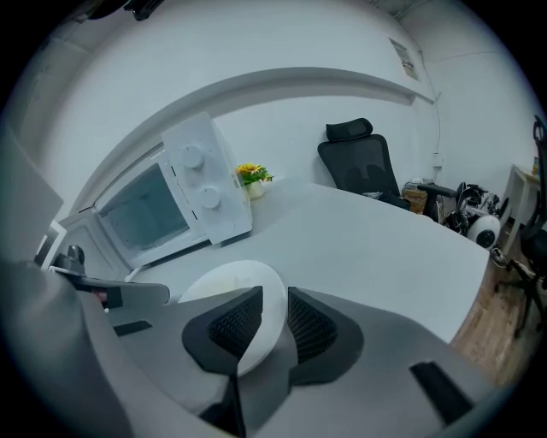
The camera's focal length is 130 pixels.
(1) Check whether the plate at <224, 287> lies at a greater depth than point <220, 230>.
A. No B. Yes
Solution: A
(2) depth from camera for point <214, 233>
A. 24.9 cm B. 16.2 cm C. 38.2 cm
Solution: A
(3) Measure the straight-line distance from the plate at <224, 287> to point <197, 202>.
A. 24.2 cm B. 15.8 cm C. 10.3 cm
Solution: B
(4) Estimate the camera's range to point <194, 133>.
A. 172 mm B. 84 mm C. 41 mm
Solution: A
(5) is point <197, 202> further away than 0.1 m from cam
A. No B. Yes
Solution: B
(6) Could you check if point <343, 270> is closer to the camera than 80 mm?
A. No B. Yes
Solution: A
